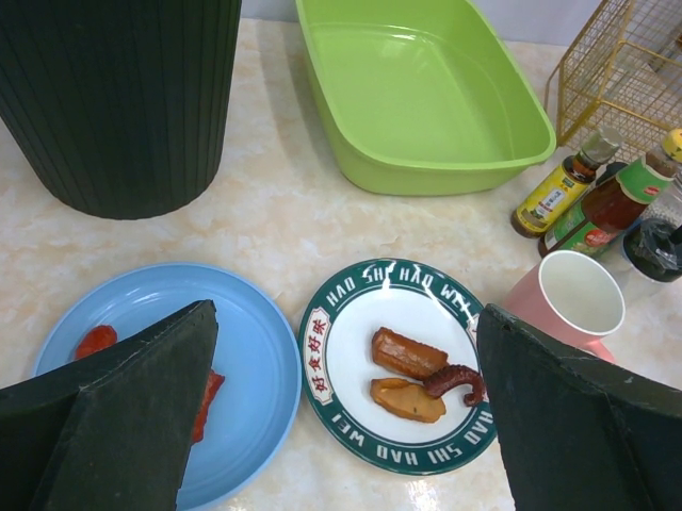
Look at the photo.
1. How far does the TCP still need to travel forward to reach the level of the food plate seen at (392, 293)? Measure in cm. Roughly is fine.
Something like 19 cm.
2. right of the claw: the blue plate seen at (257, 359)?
no
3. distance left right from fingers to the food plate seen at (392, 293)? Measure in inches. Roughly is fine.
It's 2 in to the right.
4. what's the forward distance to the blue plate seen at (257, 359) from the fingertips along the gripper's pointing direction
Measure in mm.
Roughly 104 mm.
